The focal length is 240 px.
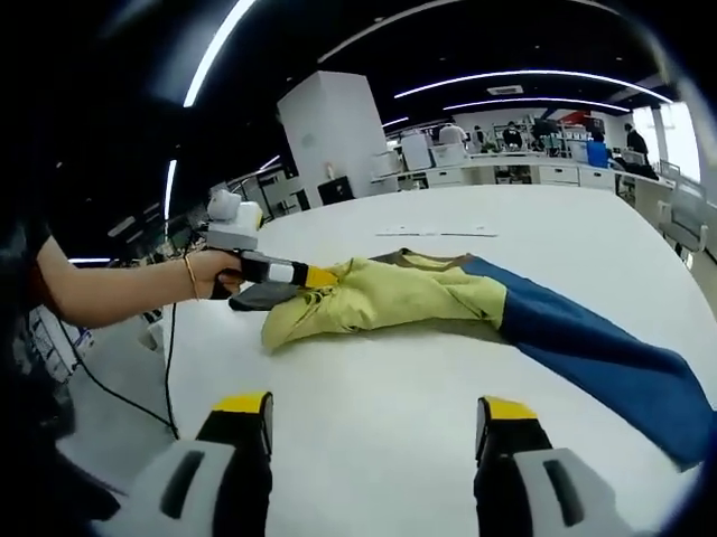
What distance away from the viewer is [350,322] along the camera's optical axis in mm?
269

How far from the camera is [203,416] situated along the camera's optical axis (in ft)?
0.661

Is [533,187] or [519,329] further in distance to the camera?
[533,187]

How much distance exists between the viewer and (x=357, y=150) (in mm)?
2572

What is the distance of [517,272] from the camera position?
0.286 meters

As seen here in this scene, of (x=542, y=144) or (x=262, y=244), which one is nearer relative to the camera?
(x=262, y=244)

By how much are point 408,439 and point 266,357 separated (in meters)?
0.212

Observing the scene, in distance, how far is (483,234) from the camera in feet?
1.391

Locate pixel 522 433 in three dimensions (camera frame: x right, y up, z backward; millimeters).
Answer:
(58, -56, -63)

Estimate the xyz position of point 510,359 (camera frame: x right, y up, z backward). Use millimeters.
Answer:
(126, -65, -179)

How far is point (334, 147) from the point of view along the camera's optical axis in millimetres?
2463

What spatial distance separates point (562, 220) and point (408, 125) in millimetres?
5830

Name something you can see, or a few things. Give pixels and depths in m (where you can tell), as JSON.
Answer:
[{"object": "garment", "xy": [391, 300], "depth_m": 0.259}, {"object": "blue sleeve", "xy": [605, 358]}]

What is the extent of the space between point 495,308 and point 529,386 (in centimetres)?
8.2

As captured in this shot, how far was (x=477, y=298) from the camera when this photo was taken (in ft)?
0.714

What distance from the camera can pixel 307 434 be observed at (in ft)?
0.559

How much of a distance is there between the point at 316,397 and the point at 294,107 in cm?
352.9
